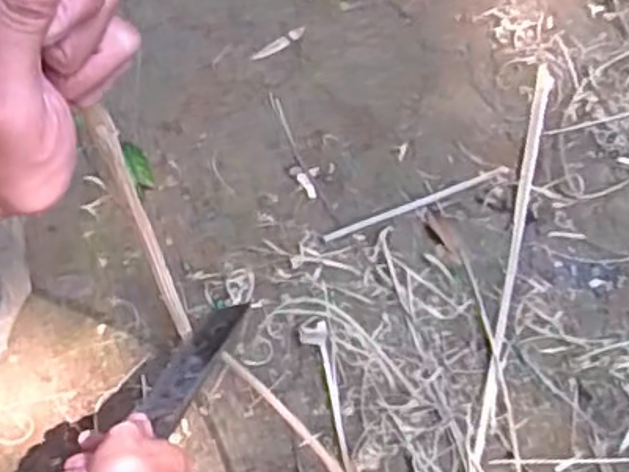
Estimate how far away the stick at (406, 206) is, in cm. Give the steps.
Opposite edges: (322, 241), (509, 170)
Actual span ≈ 19.1 cm
Span in the image = √((509 − 322)² + (241 − 170)²) = 200 px
Focal length ≈ 880 px
Distance from the camera = focal length × actual span / span in the image = 880 × 19.1 / 200 = 84.0 cm
